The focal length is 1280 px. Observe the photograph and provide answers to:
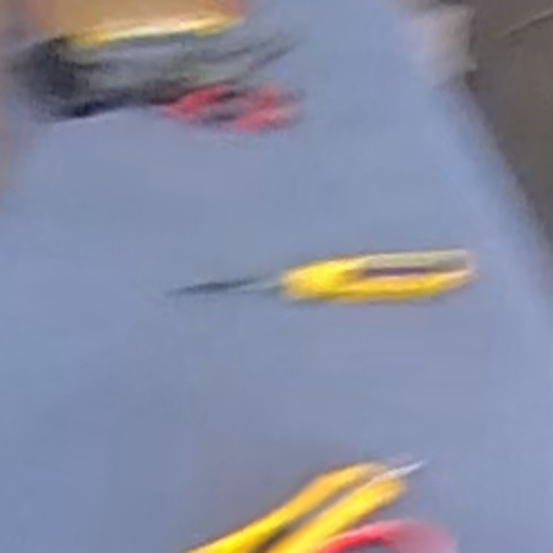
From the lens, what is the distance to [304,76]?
3.661 feet

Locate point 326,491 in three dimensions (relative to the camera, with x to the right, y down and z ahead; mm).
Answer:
(30, 130, 777)

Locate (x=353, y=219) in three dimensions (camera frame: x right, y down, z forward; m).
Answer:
(0.072, -0.054, 1.230)

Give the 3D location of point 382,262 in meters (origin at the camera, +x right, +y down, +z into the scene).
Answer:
(0.075, -0.010, 0.929)

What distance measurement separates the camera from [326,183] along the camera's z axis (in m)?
1.179

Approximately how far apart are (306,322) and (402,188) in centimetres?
29.9

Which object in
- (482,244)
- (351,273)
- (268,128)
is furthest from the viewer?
(482,244)

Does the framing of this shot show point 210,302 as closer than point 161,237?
Yes

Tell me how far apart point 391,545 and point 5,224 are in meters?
0.422

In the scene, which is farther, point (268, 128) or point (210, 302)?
point (268, 128)

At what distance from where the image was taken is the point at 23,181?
3.386ft

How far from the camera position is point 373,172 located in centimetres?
119.8

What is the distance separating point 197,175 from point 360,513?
0.440 m

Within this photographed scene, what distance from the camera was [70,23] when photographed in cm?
137.9

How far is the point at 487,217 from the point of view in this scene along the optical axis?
125.3 centimetres

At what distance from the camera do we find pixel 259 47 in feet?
3.939

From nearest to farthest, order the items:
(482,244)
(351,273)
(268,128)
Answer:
(351,273), (268,128), (482,244)

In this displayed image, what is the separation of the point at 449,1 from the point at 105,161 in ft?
5.298

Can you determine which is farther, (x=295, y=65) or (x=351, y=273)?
(x=295, y=65)

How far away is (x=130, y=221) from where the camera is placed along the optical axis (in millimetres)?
1148

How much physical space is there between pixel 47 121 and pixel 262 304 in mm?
266

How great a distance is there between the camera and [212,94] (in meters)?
1.135

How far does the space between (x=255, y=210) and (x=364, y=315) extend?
246 mm
